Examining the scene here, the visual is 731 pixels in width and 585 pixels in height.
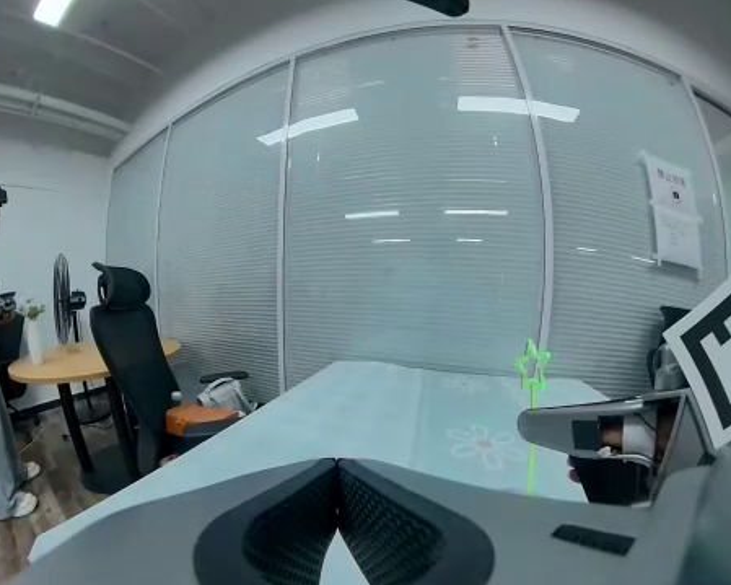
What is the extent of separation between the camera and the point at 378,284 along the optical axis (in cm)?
101.1

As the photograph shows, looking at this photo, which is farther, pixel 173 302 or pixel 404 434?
pixel 173 302

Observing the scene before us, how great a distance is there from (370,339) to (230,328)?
2.600 ft

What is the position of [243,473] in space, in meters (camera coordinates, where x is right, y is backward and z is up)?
(-0.184, -0.282, -0.270)

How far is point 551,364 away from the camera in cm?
82.3

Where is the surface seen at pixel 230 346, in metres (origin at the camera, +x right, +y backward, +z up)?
(-0.751, -1.226, -0.283)

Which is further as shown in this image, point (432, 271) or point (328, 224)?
point (328, 224)

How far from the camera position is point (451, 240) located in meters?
0.942

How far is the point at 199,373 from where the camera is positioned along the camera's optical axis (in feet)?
4.291

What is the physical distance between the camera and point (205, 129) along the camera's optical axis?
1351 millimetres

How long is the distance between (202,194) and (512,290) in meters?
1.709

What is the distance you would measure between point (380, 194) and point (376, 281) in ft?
1.186

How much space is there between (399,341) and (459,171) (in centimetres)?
72.1

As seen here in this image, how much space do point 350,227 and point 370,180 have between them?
220 millimetres

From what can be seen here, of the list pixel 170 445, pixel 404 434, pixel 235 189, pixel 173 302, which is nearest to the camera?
pixel 404 434

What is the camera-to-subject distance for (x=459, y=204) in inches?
36.94

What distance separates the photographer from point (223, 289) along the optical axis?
1.245m

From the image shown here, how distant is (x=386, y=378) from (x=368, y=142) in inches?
38.91

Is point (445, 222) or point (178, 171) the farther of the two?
point (178, 171)

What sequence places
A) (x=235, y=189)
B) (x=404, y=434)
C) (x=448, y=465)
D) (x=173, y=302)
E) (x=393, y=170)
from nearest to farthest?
(x=448, y=465) < (x=404, y=434) < (x=393, y=170) < (x=235, y=189) < (x=173, y=302)

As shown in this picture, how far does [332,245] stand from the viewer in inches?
42.10

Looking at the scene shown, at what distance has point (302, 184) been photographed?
112.1 centimetres

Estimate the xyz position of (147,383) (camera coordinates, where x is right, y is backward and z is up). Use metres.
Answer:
(-0.783, -0.648, -0.300)
